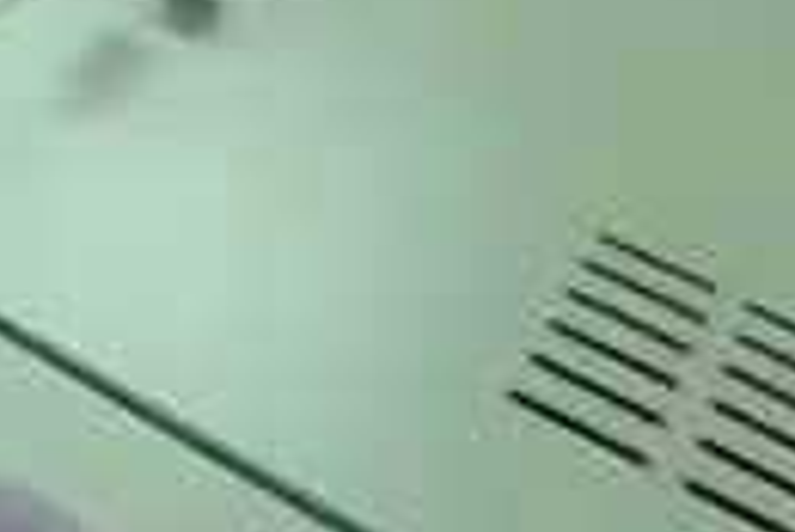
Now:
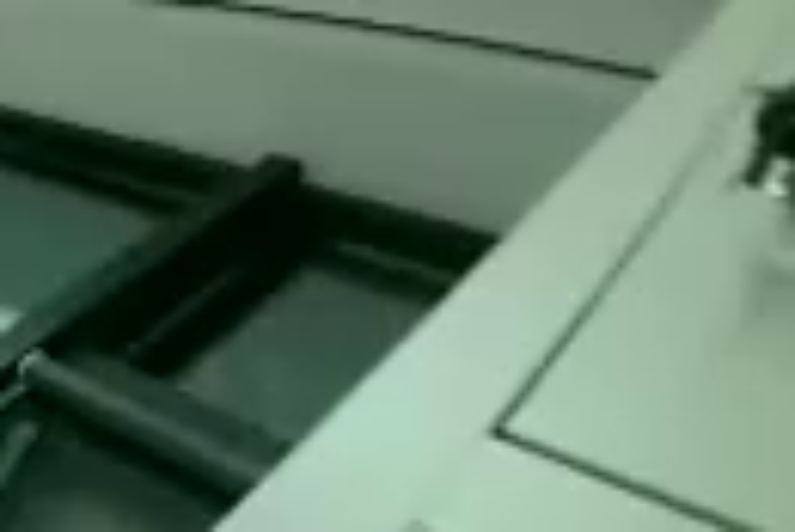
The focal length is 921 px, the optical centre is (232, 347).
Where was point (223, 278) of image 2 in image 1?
out of view
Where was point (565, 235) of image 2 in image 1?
out of view
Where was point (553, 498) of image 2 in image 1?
out of view
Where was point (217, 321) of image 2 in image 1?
out of view
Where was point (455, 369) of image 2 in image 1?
out of view
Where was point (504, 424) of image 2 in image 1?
out of view
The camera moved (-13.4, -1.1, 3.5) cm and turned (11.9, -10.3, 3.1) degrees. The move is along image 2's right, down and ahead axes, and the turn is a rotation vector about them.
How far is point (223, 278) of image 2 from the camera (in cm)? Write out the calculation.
Match in image 1: out of view, so can't triangulate
Depth ≈ 174.5 cm
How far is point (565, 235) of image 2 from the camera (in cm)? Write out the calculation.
Match in image 1: out of view, so can't triangulate
Depth ≈ 24.5 cm
